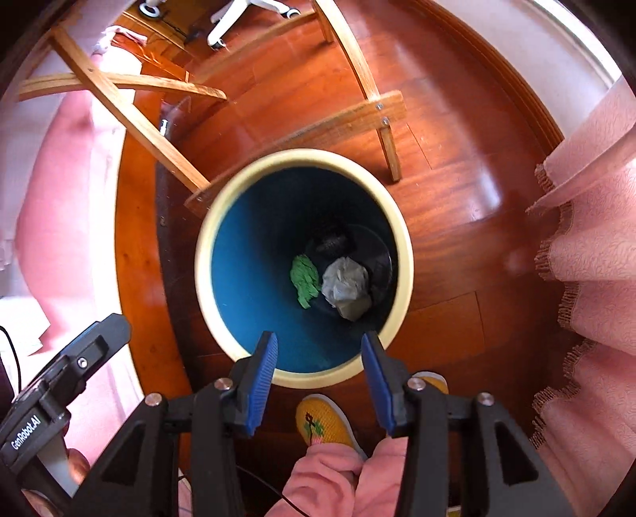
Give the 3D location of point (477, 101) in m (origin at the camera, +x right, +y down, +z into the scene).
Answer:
(0.354, -0.385, 0.351)

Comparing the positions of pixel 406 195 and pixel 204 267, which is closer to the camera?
pixel 204 267

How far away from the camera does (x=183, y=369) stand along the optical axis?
42.9cm

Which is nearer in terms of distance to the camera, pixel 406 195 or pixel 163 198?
pixel 406 195

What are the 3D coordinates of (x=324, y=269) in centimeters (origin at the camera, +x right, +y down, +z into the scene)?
(1.0, -0.8, 44.7)

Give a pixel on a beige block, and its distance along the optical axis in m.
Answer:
[353,308], 0.403 m

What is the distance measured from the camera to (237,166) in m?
0.349

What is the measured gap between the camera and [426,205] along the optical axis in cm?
40.5

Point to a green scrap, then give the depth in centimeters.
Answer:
[303,278], 43.6 centimeters

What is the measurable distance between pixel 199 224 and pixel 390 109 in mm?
546

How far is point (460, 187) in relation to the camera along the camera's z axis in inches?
15.02

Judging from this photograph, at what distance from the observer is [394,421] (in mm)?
63

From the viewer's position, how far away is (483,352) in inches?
14.46

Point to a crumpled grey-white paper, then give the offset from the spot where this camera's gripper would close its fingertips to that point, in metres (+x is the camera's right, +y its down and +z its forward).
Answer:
(343,280), offset (0.040, -0.025, 0.273)

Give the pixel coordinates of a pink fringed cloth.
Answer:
(588, 238)

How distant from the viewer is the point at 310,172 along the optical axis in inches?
9.68

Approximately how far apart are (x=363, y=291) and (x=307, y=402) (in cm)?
26.9

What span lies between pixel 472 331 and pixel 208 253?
1.474 feet

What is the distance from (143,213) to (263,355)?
0.515 metres

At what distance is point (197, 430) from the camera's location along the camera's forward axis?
53 mm

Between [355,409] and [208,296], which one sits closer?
[208,296]
